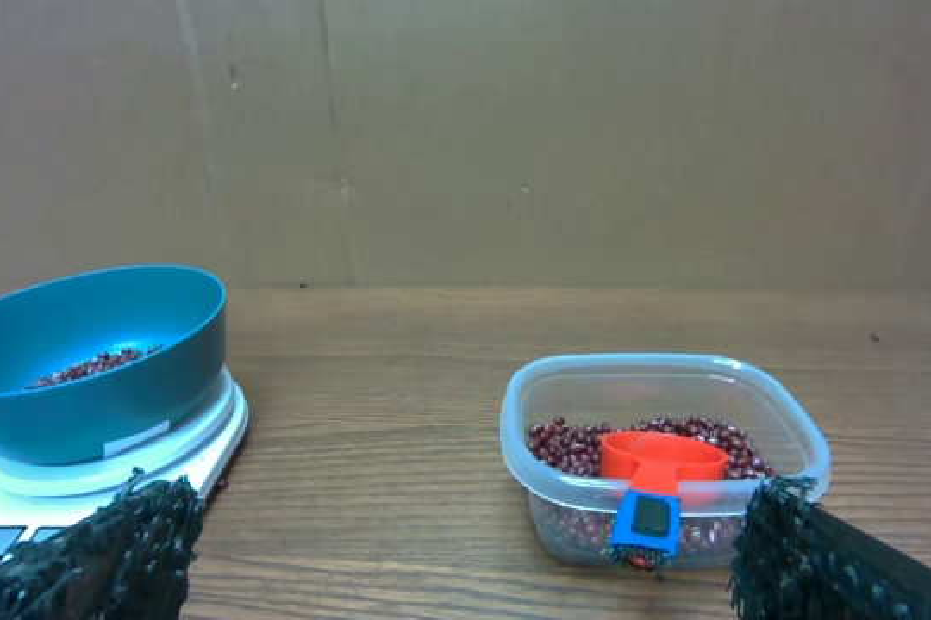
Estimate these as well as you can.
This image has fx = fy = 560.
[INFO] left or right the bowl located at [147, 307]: left
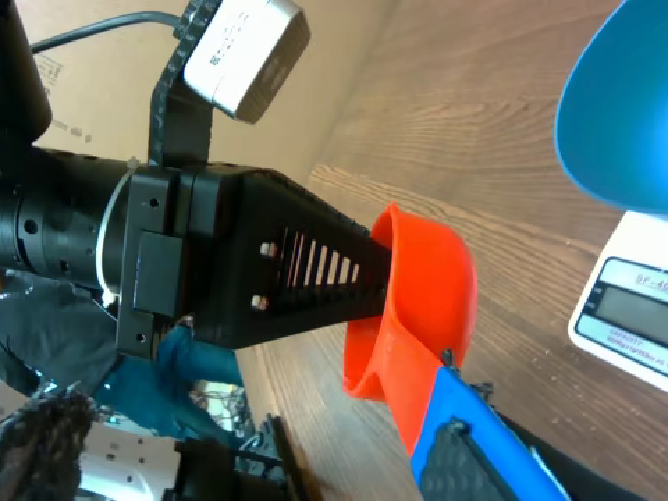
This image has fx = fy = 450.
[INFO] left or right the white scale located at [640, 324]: right
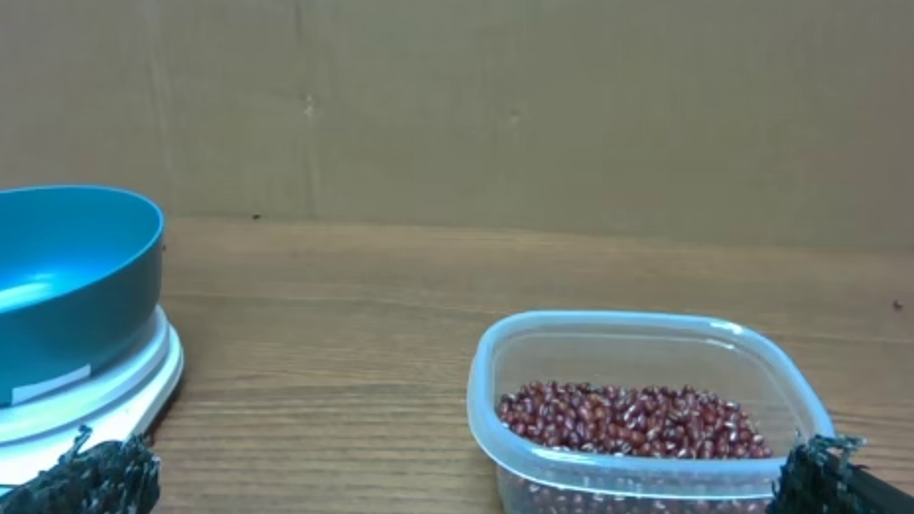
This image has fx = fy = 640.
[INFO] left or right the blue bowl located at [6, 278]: left
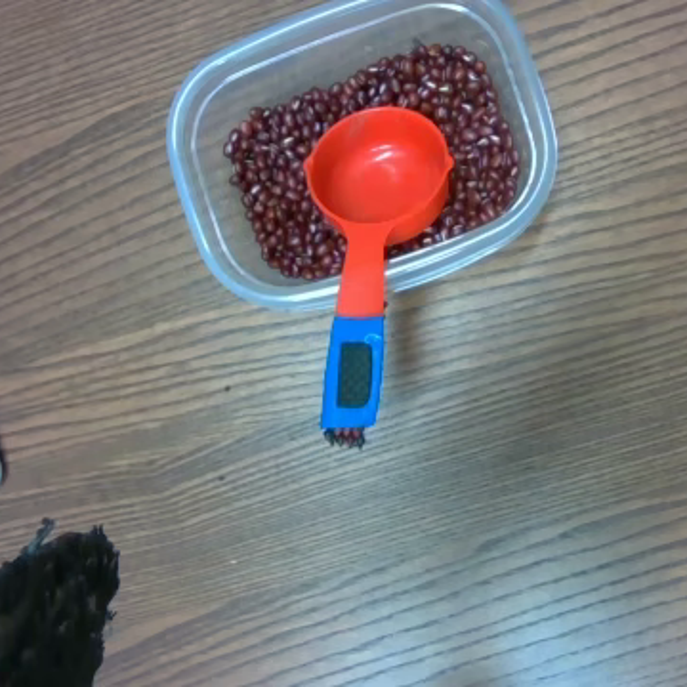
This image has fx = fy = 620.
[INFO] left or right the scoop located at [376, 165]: left
